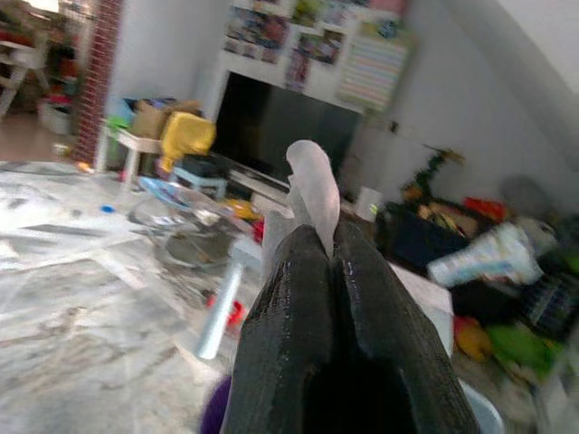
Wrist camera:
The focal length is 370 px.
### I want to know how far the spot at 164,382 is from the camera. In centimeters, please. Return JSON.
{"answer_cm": 114.5}

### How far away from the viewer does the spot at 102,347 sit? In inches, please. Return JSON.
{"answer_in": 47.0}

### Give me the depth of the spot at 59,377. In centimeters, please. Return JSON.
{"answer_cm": 104.6}

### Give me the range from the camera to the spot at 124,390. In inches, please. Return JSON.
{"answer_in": 42.3}

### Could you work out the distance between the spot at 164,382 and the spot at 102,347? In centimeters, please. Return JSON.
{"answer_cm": 23.9}

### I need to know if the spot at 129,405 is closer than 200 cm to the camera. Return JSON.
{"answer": true}

